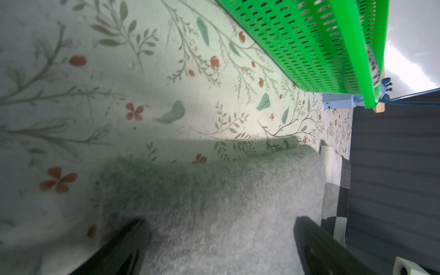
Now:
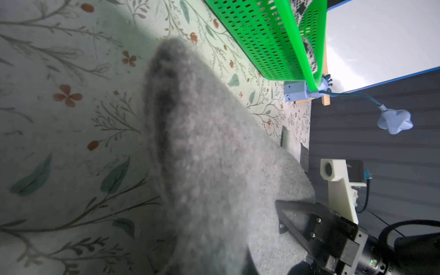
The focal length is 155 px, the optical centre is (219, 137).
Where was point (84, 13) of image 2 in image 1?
[74, 70]
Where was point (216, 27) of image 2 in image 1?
[243, 41]
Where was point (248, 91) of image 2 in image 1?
[280, 110]
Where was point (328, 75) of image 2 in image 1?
[387, 79]
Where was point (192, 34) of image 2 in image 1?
[212, 59]
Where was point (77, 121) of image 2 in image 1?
[72, 207]
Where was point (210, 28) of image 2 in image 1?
[235, 44]
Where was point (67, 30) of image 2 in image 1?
[52, 97]
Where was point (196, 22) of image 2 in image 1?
[218, 41]
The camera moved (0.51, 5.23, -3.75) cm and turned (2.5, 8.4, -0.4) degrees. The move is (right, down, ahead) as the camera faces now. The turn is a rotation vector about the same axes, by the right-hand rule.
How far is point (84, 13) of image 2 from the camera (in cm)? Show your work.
Same point in image 1: (74, 70)
Lens distortion: small, but non-square pixels can throw off triangulation
Depth by eye: about 11.4 cm
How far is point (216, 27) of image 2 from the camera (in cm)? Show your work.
Same point in image 1: (243, 41)
Lens distortion: small, but non-square pixels can throw off triangulation
Depth by eye: about 22.0 cm
